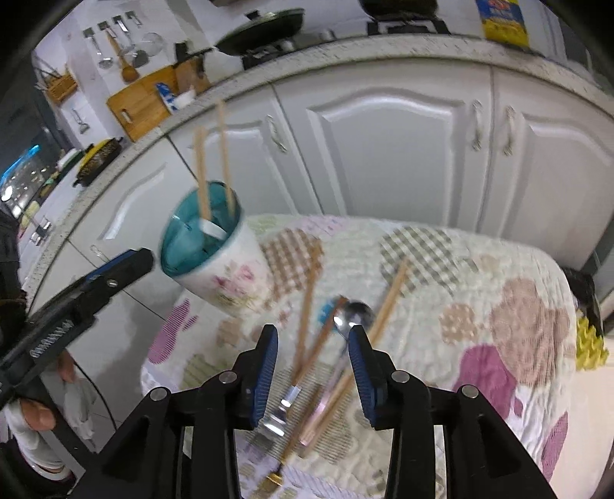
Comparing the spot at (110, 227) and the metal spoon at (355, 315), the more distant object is the spot at (110, 227).
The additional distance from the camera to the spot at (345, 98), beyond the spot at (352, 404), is 6.7 in.
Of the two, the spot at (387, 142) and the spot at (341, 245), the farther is the spot at (387, 142).
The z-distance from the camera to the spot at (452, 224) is 20.6 in.
